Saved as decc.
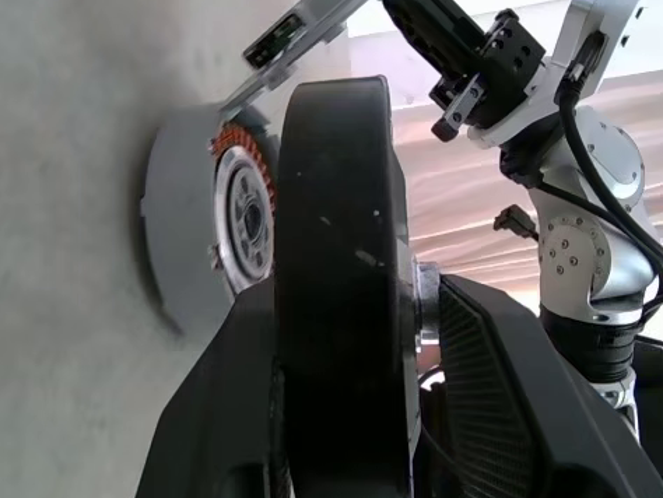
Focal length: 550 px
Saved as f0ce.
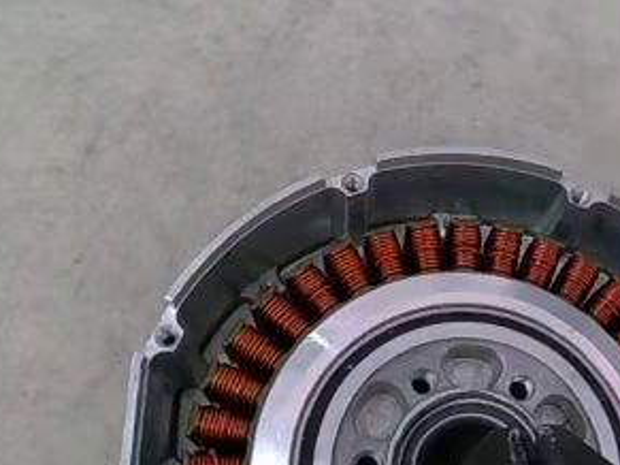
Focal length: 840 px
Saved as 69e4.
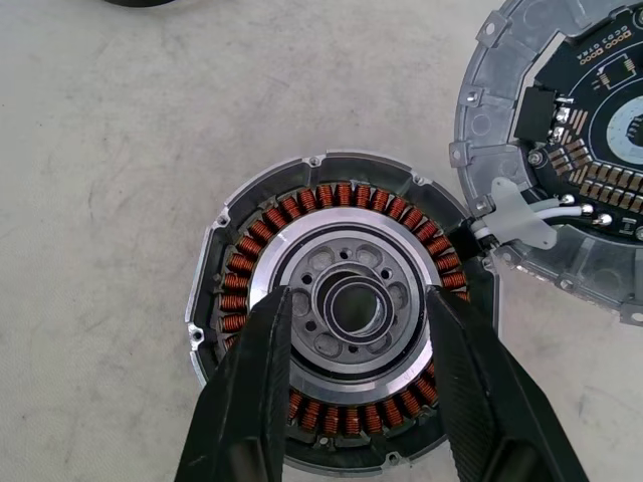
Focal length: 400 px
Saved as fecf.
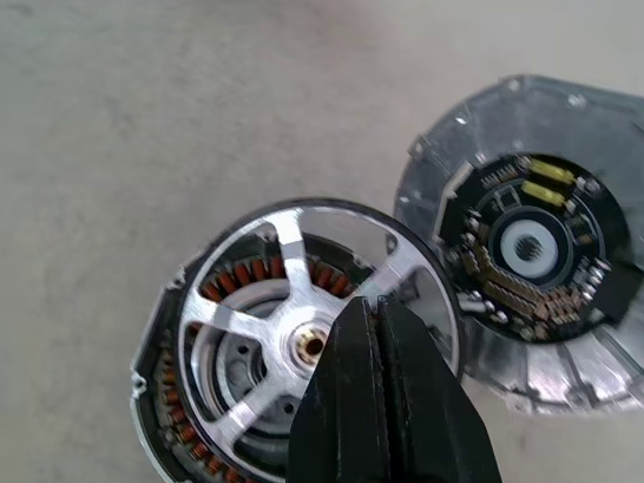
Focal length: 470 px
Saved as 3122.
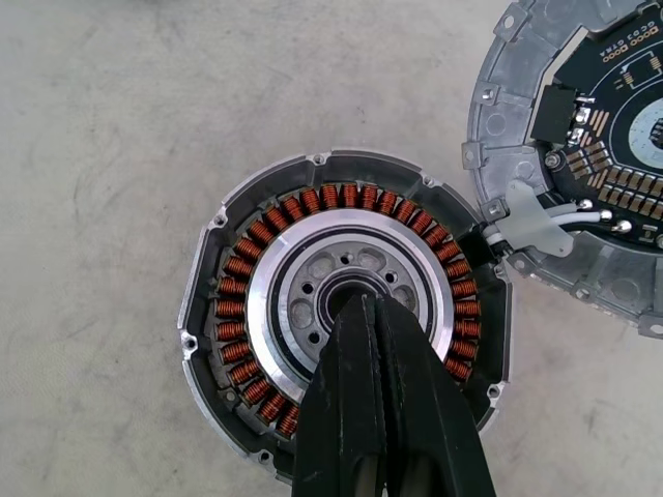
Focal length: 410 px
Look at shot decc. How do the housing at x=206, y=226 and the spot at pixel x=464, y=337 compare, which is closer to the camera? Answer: Pretty sure it's the spot at pixel x=464, y=337.
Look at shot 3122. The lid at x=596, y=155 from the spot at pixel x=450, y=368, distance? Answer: roughly 69 mm
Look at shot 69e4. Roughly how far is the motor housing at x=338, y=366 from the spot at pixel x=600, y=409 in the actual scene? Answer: I get 111 mm.
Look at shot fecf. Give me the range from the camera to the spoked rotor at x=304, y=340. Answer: That's 104 mm.
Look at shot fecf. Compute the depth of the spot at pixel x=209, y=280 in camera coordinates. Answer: Close to 113 mm.
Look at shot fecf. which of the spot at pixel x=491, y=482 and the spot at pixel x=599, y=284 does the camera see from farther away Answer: The spot at pixel x=599, y=284, by depth.
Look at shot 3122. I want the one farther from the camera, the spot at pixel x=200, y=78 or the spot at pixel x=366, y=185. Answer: Farther: the spot at pixel x=200, y=78
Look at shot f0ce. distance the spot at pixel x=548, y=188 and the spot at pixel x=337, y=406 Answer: Just about 48 mm.
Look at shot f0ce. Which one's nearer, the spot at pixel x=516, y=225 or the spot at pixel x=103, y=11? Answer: The spot at pixel x=516, y=225, it seems.
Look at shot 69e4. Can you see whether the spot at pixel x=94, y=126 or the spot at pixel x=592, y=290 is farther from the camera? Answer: The spot at pixel x=94, y=126 is further.
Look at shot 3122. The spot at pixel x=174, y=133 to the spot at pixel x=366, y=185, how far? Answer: 89 mm
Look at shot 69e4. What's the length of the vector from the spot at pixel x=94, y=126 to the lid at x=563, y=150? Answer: ~178 mm
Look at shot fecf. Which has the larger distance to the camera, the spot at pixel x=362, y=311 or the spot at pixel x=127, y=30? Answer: the spot at pixel x=127, y=30
